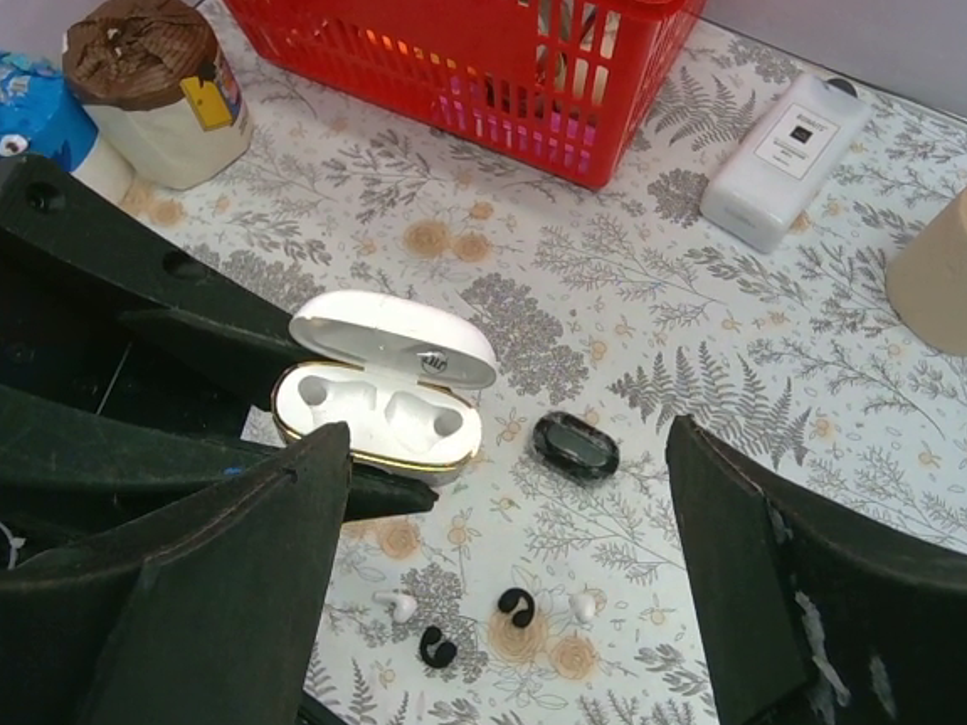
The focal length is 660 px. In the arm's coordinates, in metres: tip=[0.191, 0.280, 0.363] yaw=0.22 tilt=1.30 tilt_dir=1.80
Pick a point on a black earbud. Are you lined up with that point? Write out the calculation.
Black earbud: at (517, 594)
Where the gripper would land if lowered vertically: (531, 585)
Gap right in the picture ≈ -0.010 m
Gap up in the picture ≈ -0.007 m
Picture right, in the arm's axes = (cos(yaw), sin(yaw)) = (cos(0.22), sin(0.22)) = (0.976, 0.218)
Picture up, in the arm's axes = (-sin(yaw), cos(yaw)) = (-0.218, 0.976)
Move = gap right * picture right + gap up * picture up = -0.010 * (0.976, 0.218) + (-0.007) * (-0.218, 0.976) = (-0.008, -0.009) m
New position = tip + move = (0.191, 0.280) + (-0.008, -0.009) = (0.183, 0.271) m
Distance to move = sqrt((-0.008)^2 + (-0.009)^2) = 0.012 m
Lined up (within 0.02 m)? 0.012 < 0.02, so yes
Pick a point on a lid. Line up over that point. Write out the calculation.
Lid: at (370, 330)
Where the gripper would land if lowered vertically: (531, 585)
Gap right in the picture ≈ -0.034 m
Gap up in the picture ≈ 0.028 m
Picture right, in the arm's axes = (cos(yaw), sin(yaw)) = (cos(0.22), sin(0.22)) = (0.976, 0.218)
Picture up, in the arm's axes = (-sin(yaw), cos(yaw)) = (-0.218, 0.976)
Move = gap right * picture right + gap up * picture up = -0.034 * (0.976, 0.218) + 0.028 * (-0.218, 0.976) = (-0.039, 0.020) m
New position = tip + move = (0.191, 0.280) + (-0.039, 0.020) = (0.152, 0.300) m
Distance to move = sqrt((-0.039)^2 + 0.020^2) = 0.044 m
Already lined up (within 0.02 m)? 0.044 >= 0.02, so no
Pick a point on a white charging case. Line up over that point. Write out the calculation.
White charging case: at (397, 354)
Where the gripper would land if lowered vertically: (531, 585)
Gap right in the picture ≈ -0.029 m
Gap up in the picture ≈ 0.026 m
Picture right, in the arm's axes = (cos(yaw), sin(yaw)) = (cos(0.22), sin(0.22)) = (0.976, 0.218)
Picture up, in the arm's axes = (-sin(yaw), cos(yaw)) = (-0.218, 0.976)
Move = gap right * picture right + gap up * picture up = -0.029 * (0.976, 0.218) + 0.026 * (-0.218, 0.976) = (-0.034, 0.019) m
New position = tip + move = (0.191, 0.280) + (-0.034, 0.019) = (0.157, 0.299) m
Distance to move = sqrt((-0.034)^2 + 0.019^2) = 0.039 m
Already lined up (within 0.02 m)? 0.039 >= 0.02, so no
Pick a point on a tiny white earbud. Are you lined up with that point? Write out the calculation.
Tiny white earbud: at (404, 603)
Where the gripper would land if lowered vertically: (531, 585)
Gap right in the picture ≈ -0.087 m
Gap up in the picture ≈ -0.012 m
Picture right, in the arm's axes = (cos(yaw), sin(yaw)) = (cos(0.22), sin(0.22)) = (0.976, 0.218)
Picture up, in the arm's axes = (-sin(yaw), cos(yaw)) = (-0.218, 0.976)
Move = gap right * picture right + gap up * picture up = -0.087 * (0.976, 0.218) + (-0.012) * (-0.218, 0.976) = (-0.082, -0.031) m
New position = tip + move = (0.191, 0.280) + (-0.082, -0.031) = (0.109, 0.249) m
Distance to move = sqrt((-0.082)^2 + (-0.031)^2) = 0.088 m
Lined up (within 0.02 m)? 0.088 >= 0.02, so no
